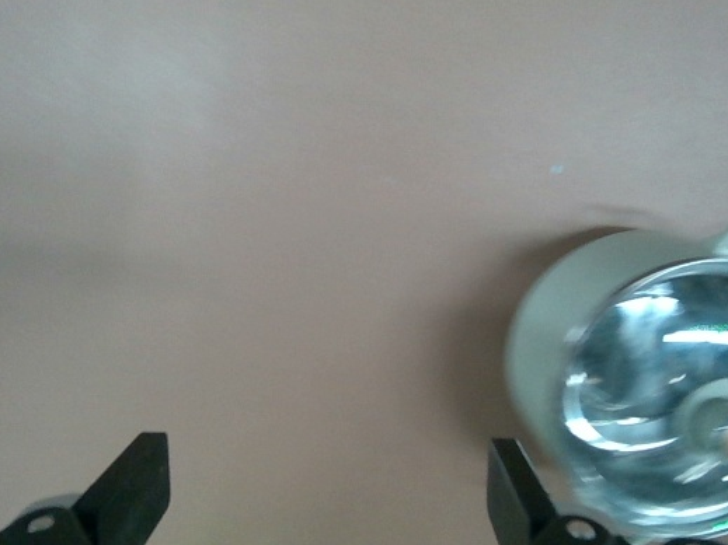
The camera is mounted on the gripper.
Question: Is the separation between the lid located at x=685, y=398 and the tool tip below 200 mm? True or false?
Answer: False

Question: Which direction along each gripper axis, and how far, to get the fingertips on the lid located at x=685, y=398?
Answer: 286 mm right, then 82 mm down, then 293 mm forward

